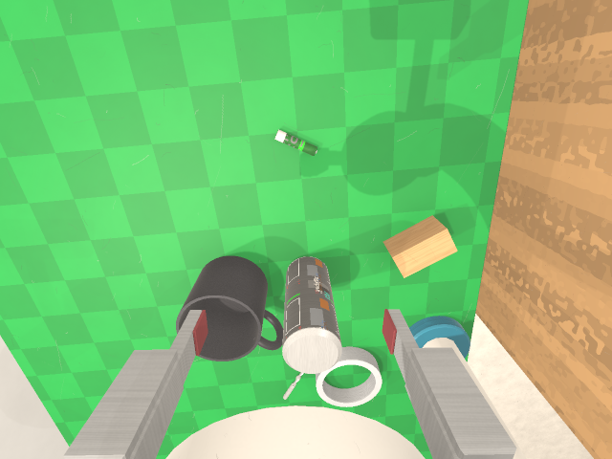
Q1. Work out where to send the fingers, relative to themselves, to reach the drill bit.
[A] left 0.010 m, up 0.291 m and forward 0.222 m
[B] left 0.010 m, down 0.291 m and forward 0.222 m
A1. B

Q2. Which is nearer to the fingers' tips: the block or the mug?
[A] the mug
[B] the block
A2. B

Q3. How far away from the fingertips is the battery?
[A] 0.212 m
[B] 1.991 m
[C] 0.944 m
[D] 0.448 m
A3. A

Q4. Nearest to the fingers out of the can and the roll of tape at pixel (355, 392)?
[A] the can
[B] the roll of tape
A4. A

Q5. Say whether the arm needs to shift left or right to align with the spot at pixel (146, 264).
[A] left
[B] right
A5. A

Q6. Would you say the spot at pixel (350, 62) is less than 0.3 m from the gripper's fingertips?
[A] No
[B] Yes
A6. B

